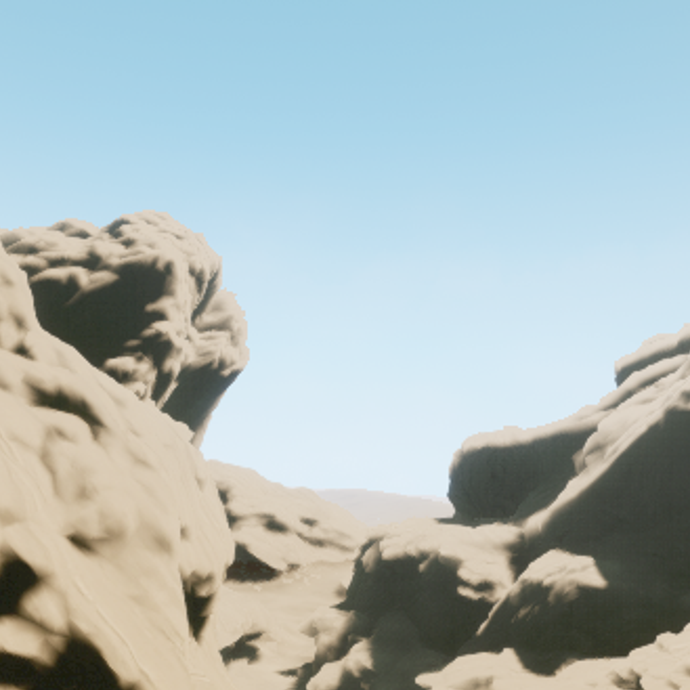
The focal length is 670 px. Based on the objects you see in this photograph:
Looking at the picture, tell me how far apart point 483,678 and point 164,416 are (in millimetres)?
33085

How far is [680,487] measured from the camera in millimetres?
60833

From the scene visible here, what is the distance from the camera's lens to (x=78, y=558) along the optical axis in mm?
25269

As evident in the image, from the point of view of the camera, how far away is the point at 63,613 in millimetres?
23093

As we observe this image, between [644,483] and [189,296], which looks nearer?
[189,296]

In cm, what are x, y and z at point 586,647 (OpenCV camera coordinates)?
(1965, 2482, 5240)

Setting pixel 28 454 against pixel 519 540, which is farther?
pixel 519 540

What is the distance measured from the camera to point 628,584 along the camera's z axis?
54620mm

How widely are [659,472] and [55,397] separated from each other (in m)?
53.8

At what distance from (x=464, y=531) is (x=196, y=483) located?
4090 centimetres

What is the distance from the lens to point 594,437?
245 feet

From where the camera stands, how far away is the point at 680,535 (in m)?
59.2

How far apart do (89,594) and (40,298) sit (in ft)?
95.6

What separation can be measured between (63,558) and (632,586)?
47.3 meters

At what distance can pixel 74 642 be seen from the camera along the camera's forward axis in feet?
74.0

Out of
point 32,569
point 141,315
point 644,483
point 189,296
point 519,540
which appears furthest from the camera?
point 519,540

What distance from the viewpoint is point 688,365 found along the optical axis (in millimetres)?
77590

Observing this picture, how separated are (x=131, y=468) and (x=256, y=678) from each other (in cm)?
5404

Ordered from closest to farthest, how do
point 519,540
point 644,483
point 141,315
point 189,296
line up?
point 141,315 → point 189,296 → point 644,483 → point 519,540

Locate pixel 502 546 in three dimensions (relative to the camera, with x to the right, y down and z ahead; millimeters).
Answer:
(16626, 21779, 69740)

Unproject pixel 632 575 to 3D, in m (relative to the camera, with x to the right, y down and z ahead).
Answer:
(24.27, 19.88, 55.85)

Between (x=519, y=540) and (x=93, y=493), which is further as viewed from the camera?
(x=519, y=540)

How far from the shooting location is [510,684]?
47.7 m
